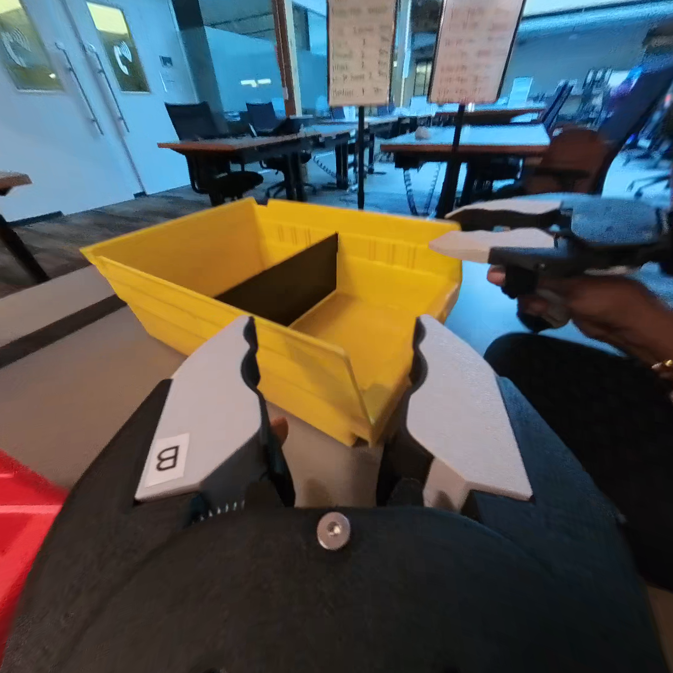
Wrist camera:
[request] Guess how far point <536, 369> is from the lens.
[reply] Around 23.0cm.
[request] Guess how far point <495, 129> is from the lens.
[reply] Around 178.1cm.
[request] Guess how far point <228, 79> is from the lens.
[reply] Around 429.8cm.
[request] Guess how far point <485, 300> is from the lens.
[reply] Around 34.9cm.
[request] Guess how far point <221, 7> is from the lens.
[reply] Around 393.5cm.
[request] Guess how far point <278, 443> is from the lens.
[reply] Around 20.5cm.
